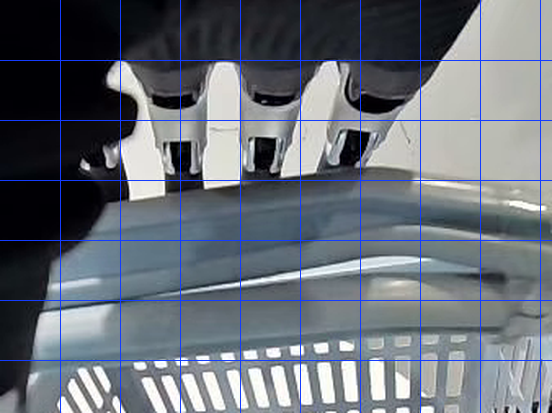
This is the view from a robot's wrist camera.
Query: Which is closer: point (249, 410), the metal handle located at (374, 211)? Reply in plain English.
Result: The metal handle located at (374, 211), by the look of it.
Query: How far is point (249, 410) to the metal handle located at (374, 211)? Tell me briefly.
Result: 298 millimeters
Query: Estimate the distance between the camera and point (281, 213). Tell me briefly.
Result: Somewhere near 111 millimeters.
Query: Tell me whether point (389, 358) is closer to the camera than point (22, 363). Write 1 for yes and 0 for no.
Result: 0
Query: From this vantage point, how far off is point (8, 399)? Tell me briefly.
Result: Approximately 60 millimeters.
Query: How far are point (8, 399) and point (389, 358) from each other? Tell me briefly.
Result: Approximately 322 millimeters.
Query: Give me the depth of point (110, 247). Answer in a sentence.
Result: It's roughly 112 millimeters from the lens.
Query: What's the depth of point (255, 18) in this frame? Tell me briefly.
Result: 78 millimeters from the camera.
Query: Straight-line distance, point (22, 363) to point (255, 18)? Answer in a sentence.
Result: The distance is about 60 millimeters.
